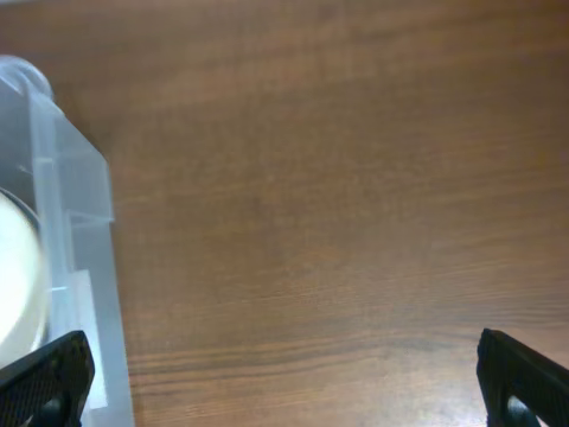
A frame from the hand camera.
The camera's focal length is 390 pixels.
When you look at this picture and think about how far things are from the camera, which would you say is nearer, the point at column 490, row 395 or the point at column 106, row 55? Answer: point at column 490, row 395
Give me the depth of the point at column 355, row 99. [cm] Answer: 39.7
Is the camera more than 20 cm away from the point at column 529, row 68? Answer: yes
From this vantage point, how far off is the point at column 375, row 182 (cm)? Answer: 38.2
